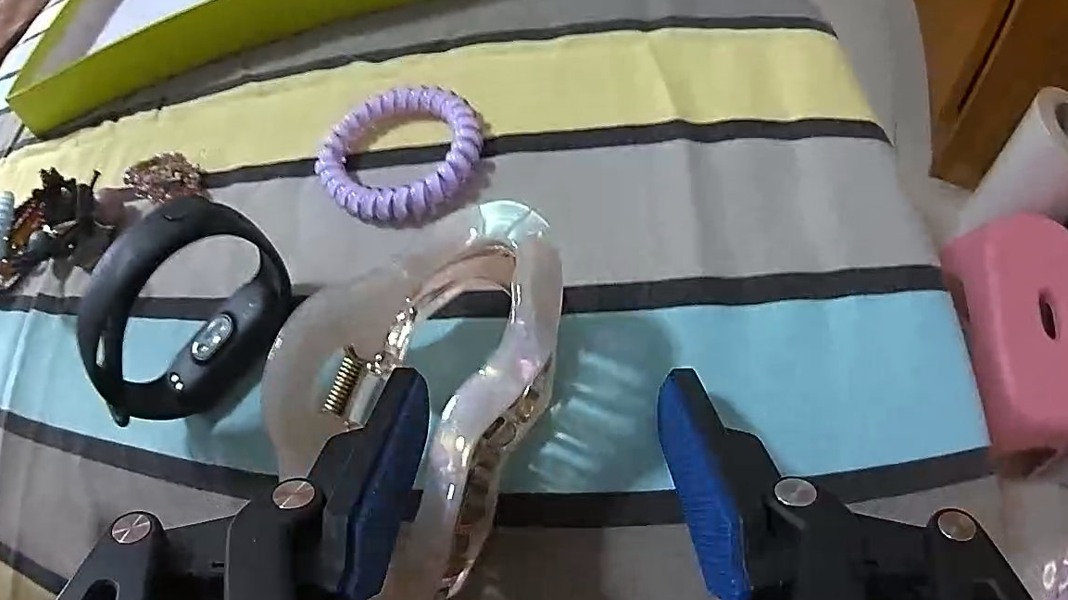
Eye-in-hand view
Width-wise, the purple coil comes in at 5.0 centimetres.
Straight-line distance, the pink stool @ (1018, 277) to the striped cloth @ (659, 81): 53.5 centimetres.
